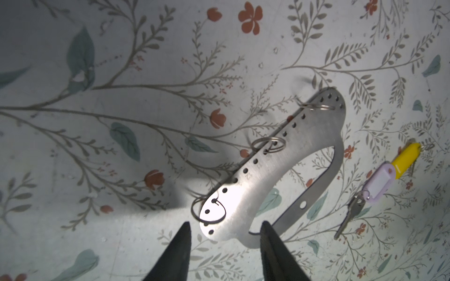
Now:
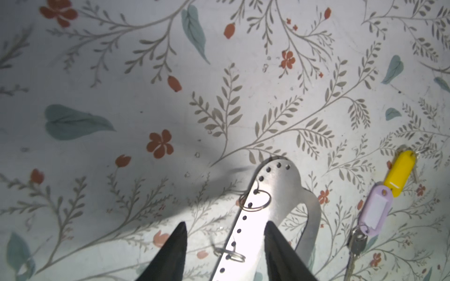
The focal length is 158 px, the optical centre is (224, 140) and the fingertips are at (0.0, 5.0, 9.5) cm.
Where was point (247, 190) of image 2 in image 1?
[299, 111]
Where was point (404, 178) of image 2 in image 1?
[406, 167]
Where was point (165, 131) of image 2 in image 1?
[259, 7]
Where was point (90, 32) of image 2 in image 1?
out of view
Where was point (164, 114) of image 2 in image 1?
out of view
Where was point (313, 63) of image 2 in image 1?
[387, 21]
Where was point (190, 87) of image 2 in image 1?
out of view
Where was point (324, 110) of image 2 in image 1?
[378, 71]
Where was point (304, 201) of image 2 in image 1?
[334, 147]
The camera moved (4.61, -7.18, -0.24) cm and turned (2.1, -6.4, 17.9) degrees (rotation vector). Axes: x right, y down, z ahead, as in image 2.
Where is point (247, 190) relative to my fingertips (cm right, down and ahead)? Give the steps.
In image 1: (299, 111)
Lens distortion: small
With the camera's turn undone = (299, 111) rotated by (-2.1, 6.4, -17.9) degrees = (308, 90)
Parallax in y = 90 - 190 = -100 px
Pixels from centre = 90 - 140 = -50 px
Depth = (focal length * move down - pixels from centre * move ahead) / parallax = (158 * (-7.18) - (-50) * (-0.24)) / (-100) = (-1134.44 - 12) / (-100) = -1146.44 / (-100) = 11.5 cm
Right of the camera: about 1.6 cm
Down from the camera: about 3.4 cm
Offset = (right, down, depth) - fingertips = (1.6, 3.4, 11.5) - (0.0, 5.0, 9.5) = (1.6, -1.6, 2.0) cm
Between the fingers? no
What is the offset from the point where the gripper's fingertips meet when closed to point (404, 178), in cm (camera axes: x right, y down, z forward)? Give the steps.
In image 1: (406, 167)
Lens distortion: small
With the camera's turn undone = (406, 167) rotated by (-2.1, 6.4, -17.9) degrees = (454, 108)
Parallax in y = 108 - 178 = -70 px
Pixels from centre = 108 - 140 = -32 px
Depth = (focal length * move down - pixels from centre * move ahead) / parallax = (158 * (-7.18) - (-32) * (-0.24)) / (-70) = (-1134.44 - 7.68) / (-70) = -1142.12 / (-70) = 16.3 cm
Right of the camera: about 18.6 cm
Down from the camera: about 3.7 cm
Offset = (right, down, depth) - fingertips = (18.6, 3.7, 16.3) - (0.0, 5.0, 9.5) = (18.6, -1.3, 6.8) cm
Between the fingers? no
